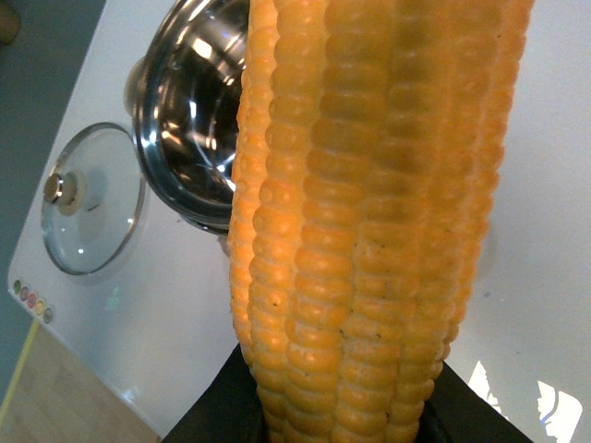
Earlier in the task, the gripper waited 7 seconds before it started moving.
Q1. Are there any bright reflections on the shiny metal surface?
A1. Yes, bright spots of light reflect off the inside of the metal pot.

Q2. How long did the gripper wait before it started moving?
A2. 7 seconds

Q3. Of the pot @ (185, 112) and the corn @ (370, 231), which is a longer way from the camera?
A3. The pot, by depth.

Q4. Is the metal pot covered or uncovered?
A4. Uncovered

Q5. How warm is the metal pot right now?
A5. I can't tell its temperature from a photo.

